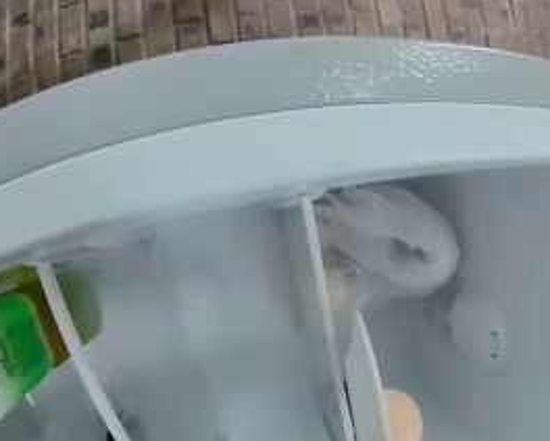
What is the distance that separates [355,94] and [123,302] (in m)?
0.520

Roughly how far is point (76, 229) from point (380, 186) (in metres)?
0.315

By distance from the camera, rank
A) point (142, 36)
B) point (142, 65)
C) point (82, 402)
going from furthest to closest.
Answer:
point (142, 36)
point (82, 402)
point (142, 65)

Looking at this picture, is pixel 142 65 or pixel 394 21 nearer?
pixel 142 65

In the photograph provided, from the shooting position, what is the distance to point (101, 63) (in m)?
0.604

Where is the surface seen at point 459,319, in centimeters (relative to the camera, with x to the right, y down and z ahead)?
(23.7, 12.4, 34.5)

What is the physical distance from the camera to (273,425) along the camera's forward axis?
519mm

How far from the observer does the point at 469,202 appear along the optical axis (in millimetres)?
309

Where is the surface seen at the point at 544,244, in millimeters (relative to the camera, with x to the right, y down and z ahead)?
(238, 12, 217)

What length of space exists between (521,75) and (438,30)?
73.7 cm

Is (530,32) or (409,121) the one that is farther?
(530,32)

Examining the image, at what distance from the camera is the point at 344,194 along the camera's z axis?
1.190ft

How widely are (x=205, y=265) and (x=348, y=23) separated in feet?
1.860

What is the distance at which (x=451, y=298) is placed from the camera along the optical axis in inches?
14.66

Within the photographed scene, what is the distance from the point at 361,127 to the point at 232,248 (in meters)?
0.441

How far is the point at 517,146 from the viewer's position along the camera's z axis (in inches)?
3.56

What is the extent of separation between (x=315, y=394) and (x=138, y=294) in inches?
14.28

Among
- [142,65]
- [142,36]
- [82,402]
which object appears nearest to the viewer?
[142,65]

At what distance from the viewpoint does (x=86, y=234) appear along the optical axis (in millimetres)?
108

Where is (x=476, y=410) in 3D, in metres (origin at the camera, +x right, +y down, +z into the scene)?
(0.282, 0.271, 0.334)

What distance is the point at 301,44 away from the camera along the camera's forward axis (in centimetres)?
8.4

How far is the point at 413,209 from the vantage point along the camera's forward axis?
1.075 ft

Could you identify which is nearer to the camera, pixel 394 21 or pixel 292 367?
pixel 292 367
